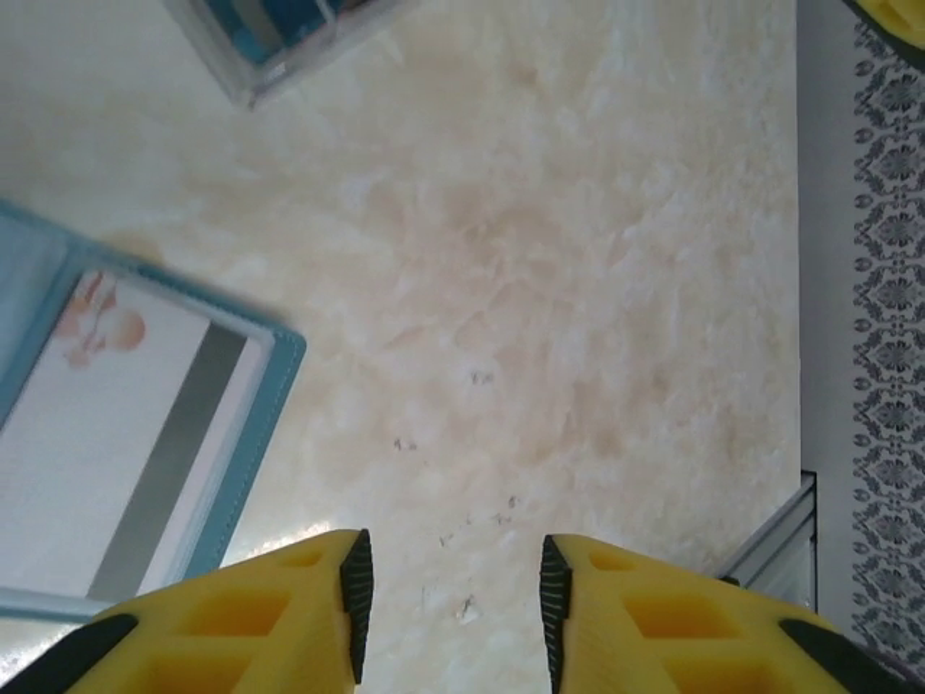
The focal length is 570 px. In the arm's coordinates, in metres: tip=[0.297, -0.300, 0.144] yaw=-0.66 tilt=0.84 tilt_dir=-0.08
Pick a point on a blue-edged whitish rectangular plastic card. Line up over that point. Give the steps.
Blue-edged whitish rectangular plastic card: pixel (132, 435)
Spot straight below the gripper: (201, 449)
Gap right in the image ≈ -0.021 m
Gap up in the image ≈ 0.007 m
Image right, in the arm's axes = (cos(yaw), sin(yaw)) = (cos(-0.66), sin(-0.66)) = (0.790, -0.613)
Image up, in the arm's axes = (-sin(yaw), cos(yaw)) = (0.613, 0.790)
Move = gap right × image right + gap up × image up = -0.021 × (0.790, -0.613) + 0.007 × (0.613, 0.790) = (-0.012, 0.018) m
Goal = tip + move = (0.297, -0.300) + (-0.012, 0.018) = (0.285, -0.282) m
Distance to move = √((-0.012)² + 0.018²) = 0.022 m
Lined up before moving (within 0.02 m)? 0.022 ≥ 0.02, so no
